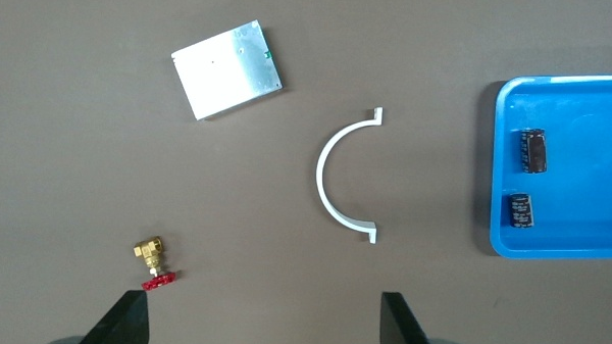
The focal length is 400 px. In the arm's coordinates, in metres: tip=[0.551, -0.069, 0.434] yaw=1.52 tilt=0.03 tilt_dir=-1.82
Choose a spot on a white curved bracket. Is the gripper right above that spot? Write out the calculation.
White curved bracket: pixel (363, 226)
Going straight down, the gripper lands at: (290, 180)
Gap right in the image ≈ 0.109 m
Gap up in the image ≈ -0.068 m
Image right, in the arm's axes = (cos(yaw), sin(yaw)) = (cos(1.52), sin(1.52)) = (0.051, 0.999)
Image up, in the arm's axes = (-sin(yaw), cos(yaw)) = (-0.999, 0.051)
Move = gap right × image right + gap up × image up = 0.109 × (0.051, 0.999) + (-0.068) × (-0.999, 0.051) = (0.073, 0.105) m
Goal = tip + move = (0.551, -0.069) + (0.073, 0.105) = (0.624, 0.036) m
Distance to move = √(0.073² + 0.105²) = 0.128 m
Lined up (within 0.02 m)? 0.128 ≥ 0.02, so no
